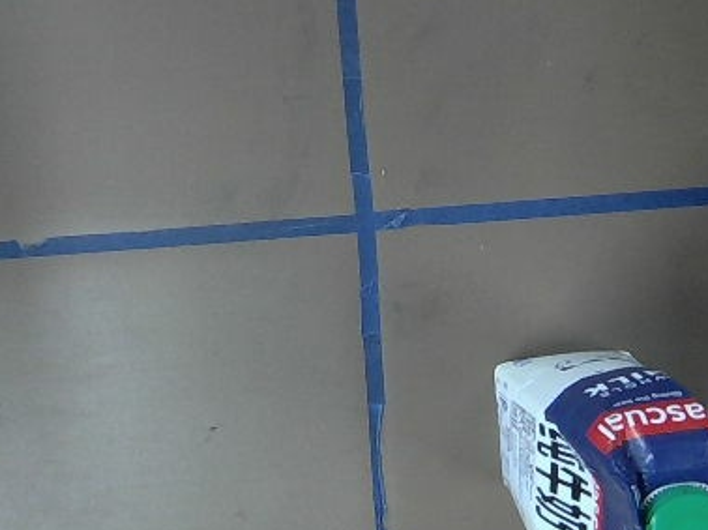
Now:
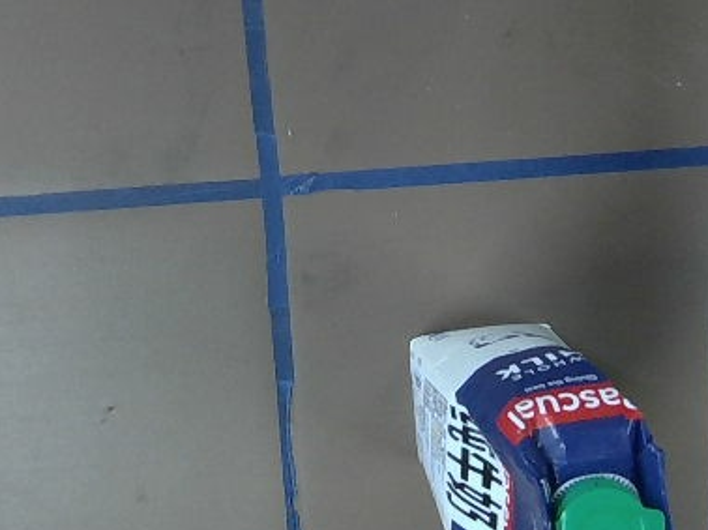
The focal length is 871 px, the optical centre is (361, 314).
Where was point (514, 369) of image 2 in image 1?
[601, 388]
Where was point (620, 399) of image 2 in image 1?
[705, 414]
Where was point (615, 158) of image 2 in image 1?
[692, 193]
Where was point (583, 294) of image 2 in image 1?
[663, 323]
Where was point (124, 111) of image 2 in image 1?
[233, 154]
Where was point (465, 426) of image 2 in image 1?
[554, 441]
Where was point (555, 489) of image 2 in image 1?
[644, 496]
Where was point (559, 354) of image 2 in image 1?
[644, 374]
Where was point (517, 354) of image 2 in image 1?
[604, 374]
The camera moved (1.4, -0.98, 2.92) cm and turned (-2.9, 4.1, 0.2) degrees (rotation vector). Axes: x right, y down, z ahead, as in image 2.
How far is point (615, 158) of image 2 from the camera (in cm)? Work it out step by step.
Match in image 1: (692, 193)
Lens distortion: small
Without the rotation = (692, 193) rotated by (2.9, -4.1, -0.2) degrees = (624, 150)
Disparity in x = 624 - 615 = 9 px, too small to triangulate
Depth by eye: about 44.7 cm
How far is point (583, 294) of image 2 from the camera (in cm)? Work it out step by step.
Match in image 1: (663, 323)
Lens distortion: small
Without the rotation = (663, 323) rotated by (2.9, -4.1, -0.2) degrees = (595, 278)
Disparity in y = 278 - 294 = -16 px
Pixels from centre = 278 - 314 = -36 px
Depth = (focal length * move down - pixels from centre * move ahead) / disparity = (871 * (-0.98) - (-36) * 2.92) / (-16) = (-853.58 - (-105.12)) / (-16) = -748.46 / (-16) = 46.8 cm
